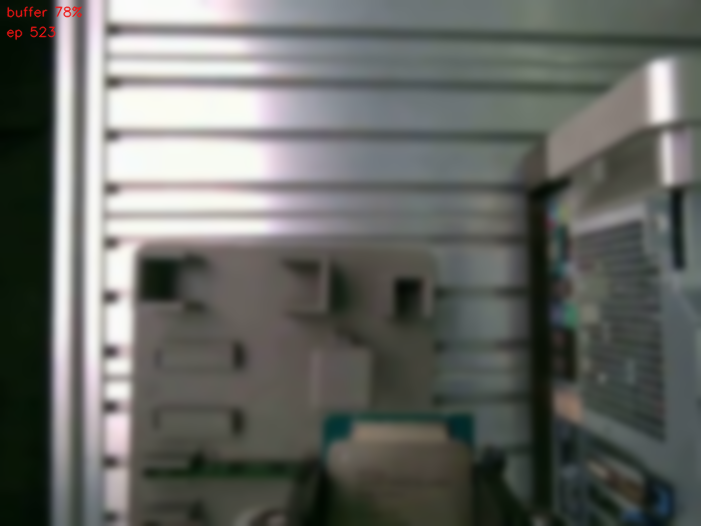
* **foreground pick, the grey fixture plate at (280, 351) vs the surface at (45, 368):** The grey fixture plate at (280, 351)
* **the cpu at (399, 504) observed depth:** 14.4 cm
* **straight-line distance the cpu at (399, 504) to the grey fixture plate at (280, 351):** 23.1 cm
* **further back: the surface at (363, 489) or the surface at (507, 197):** The surface at (507, 197)
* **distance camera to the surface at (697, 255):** 22.8 cm
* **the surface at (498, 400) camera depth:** 37.5 cm
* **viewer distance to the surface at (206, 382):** 36.3 cm
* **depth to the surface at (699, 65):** 21.7 cm
